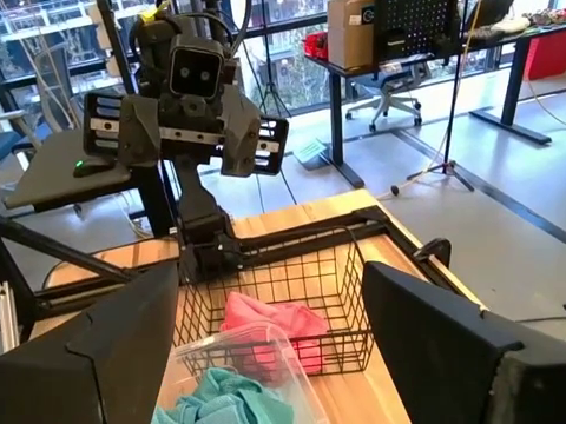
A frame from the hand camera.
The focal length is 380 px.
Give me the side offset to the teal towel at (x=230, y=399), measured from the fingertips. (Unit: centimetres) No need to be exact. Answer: 2 cm to the left
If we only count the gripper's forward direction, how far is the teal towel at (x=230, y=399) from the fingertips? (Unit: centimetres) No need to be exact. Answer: About 19 cm
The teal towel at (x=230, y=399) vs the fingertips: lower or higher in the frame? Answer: Lower
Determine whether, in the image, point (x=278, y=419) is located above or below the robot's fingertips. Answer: Below
